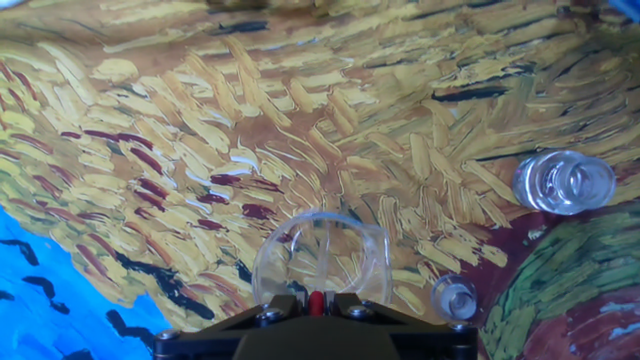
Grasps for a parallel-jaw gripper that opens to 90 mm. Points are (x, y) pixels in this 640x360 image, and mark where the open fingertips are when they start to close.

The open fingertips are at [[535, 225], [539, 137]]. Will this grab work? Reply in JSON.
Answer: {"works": false, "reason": "slips"}

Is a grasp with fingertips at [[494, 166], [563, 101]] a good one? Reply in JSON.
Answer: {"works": false, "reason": "misses"}

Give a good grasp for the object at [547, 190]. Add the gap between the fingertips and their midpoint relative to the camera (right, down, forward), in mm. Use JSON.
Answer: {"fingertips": [[562, 227], [564, 137]], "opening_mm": 65, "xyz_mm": [175, 5, 331]}

